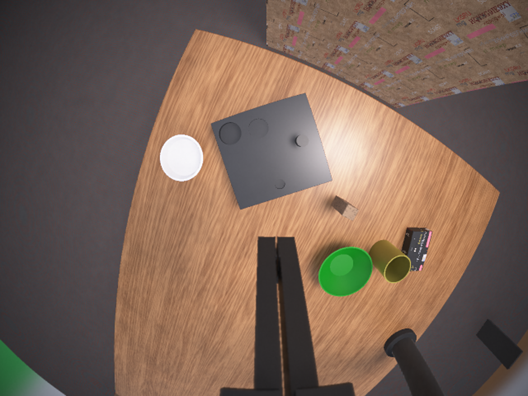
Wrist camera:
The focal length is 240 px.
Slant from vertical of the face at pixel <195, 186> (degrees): 90
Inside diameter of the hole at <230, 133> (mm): 35
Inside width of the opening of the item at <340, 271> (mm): 97
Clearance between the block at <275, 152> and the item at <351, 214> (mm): 31
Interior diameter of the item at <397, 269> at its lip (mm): 51
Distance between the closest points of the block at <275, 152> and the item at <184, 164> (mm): 28
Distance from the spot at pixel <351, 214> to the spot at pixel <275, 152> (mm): 147
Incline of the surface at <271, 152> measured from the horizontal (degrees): 0
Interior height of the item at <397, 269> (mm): 67
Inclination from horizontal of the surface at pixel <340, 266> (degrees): 0
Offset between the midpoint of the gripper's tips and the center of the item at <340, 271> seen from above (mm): 197
